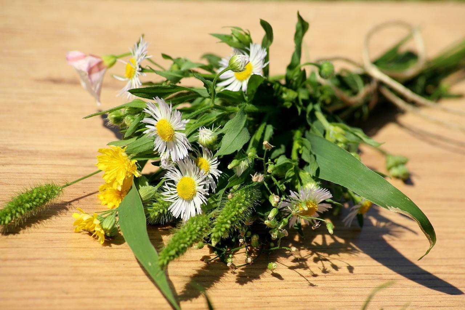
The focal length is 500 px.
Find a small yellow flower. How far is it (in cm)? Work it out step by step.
Location: (116, 166)
Edges: (102, 148), (125, 178)
Size in the image = √((125 − 102)² + (178 − 148)²) = 38 px
Actual size ≈ 1.4 cm
Depth = focal length × actual size ÷ size in the image = 500 × 1.4 ÷ 38 = 18.4 cm
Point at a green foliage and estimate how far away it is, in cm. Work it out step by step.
Location: (142, 240)
Edges: (124, 197), (176, 308)
Size in the image = √((176 − 124)² + (308 − 197)²) = 123 px
Actual size ≈ 4.2 cm
Depth = focal length × actual size ÷ size in the image = 500 × 4.2 ÷ 123 = 17.1 cm
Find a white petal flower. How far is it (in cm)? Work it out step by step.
Location: (167, 131)
Edges: (154, 98), (179, 159)
Size in the image = √((179 − 154)² + (159 − 98)²) = 66 px
Actual size ≈ 2.3 cm
Depth = focal length × actual size ÷ size in the image = 500 × 2.3 ÷ 66 = 17.4 cm
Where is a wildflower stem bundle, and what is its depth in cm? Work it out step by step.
Location: (241, 150)
Edges: (0, 212), (449, 94)
Size in the image = √((449 − 0)² + (212 − 94)²) = 464 px
Actual size ≈ 17.4 cm
Depth = focal length × actual size ÷ size in the image = 500 × 17.4 ÷ 464 = 18.8 cm
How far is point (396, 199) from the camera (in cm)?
17.4
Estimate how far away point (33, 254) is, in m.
0.172
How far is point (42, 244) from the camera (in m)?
0.176
